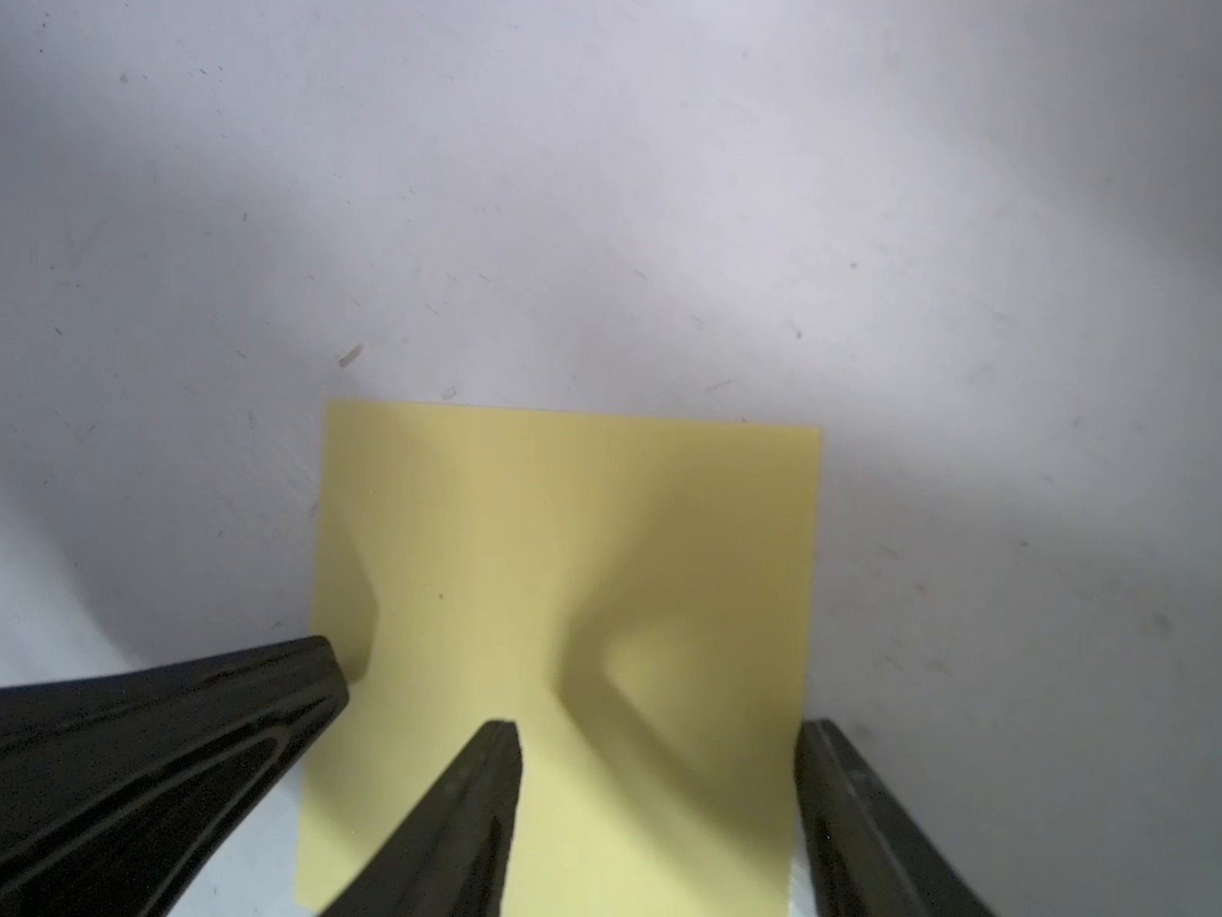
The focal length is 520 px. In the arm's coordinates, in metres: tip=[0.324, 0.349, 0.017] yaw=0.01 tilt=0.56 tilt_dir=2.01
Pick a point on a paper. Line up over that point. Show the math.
Paper: at (562, 567)
Where the gripper would land: (667, 728)
Offset right in the picture ~ -0.023 m
Offset up in the picture ~ 0.028 m
Picture right, in the arm's axes = (cos(yaw), sin(yaw)) = (cos(0.01), sin(0.01)) = (1.000, 0.010)
Picture up, in the arm's axes = (-sin(yaw), cos(yaw)) = (-0.010, 1.000)
Move = offset right * picture right + offset up * picture up = -0.023 * (1.000, 0.010) + 0.028 * (-0.010, 1.000) = (-0.023, 0.028) m
Target = tip + move = (0.324, 0.349) + (-0.023, 0.028) = (0.301, 0.377) m
Length of the move = sqrt((-0.023)**2 + 0.028**2) = 0.036 m
Lined up already (within 0.02 m)? 0.036 >= 0.02, so no
